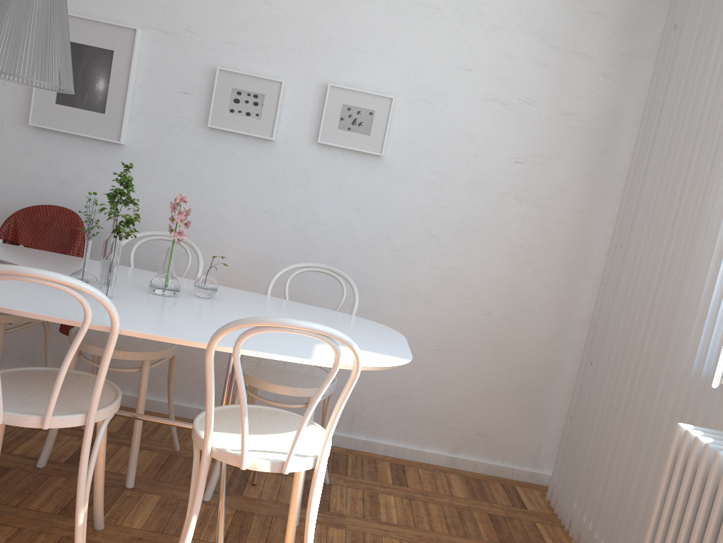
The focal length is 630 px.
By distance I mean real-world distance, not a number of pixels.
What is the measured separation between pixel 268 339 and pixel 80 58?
6.07ft

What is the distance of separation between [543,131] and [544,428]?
4.79ft

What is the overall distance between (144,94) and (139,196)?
1.54 ft

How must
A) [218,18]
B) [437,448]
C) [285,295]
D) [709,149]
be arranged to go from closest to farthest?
1. [709,149]
2. [285,295]
3. [218,18]
4. [437,448]

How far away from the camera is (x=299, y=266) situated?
269cm

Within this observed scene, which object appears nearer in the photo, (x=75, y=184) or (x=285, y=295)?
(x=285, y=295)

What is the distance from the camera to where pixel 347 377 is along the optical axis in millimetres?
3105

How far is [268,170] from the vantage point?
9.73 ft

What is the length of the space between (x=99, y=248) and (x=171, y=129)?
26.3 inches

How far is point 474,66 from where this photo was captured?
2912mm

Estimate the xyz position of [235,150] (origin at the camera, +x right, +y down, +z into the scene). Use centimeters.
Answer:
(-59, -62, 295)

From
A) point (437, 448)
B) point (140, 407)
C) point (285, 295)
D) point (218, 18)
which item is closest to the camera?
point (140, 407)

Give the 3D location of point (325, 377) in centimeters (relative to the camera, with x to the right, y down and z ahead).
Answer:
(-14, 38, 248)

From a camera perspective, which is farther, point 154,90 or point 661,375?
point 154,90

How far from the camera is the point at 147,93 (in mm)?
2913

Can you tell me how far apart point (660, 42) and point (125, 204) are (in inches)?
91.1

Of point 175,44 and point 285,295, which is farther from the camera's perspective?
point 175,44

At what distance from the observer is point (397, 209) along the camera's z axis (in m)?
3.00

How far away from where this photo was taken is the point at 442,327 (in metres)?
3.08

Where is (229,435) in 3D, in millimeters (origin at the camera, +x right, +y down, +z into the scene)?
(-368, 427, 1752)

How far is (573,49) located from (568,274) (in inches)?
41.4

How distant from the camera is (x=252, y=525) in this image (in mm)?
2267

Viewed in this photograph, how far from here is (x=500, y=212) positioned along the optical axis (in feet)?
9.86
